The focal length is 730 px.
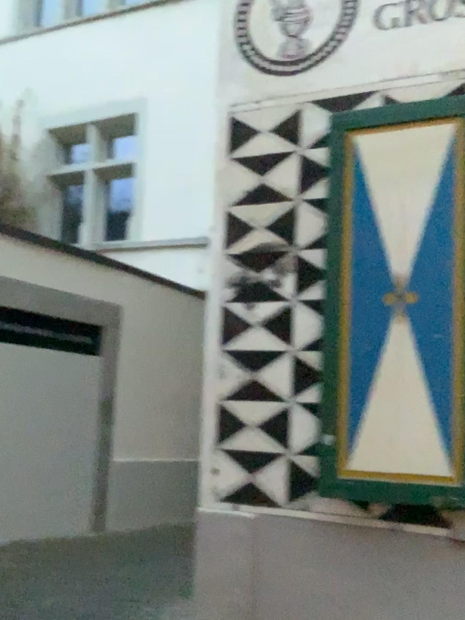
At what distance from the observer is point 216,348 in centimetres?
397

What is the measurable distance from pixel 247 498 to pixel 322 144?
1.88 m

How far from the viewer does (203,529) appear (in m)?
3.77

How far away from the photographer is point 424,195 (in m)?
3.52

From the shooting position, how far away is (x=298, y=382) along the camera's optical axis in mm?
3741

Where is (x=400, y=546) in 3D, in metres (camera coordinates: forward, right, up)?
(3.40, 0.79, -1.11)

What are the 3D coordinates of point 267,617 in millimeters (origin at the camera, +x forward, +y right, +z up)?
(3603, 178, -1544)

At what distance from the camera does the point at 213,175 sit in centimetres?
419

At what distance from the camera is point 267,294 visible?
388 cm

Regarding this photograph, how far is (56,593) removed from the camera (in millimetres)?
4210

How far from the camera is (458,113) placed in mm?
3520

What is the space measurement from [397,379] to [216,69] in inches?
81.8

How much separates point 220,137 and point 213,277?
80cm

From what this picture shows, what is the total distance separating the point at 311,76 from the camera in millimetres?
3943

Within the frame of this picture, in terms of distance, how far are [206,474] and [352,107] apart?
6.76 feet

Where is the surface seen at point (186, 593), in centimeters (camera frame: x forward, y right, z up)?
(441, -28, -174)

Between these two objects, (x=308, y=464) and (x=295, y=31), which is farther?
(x=295, y=31)

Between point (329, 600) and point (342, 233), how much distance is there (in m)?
1.80

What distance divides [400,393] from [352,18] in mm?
1969
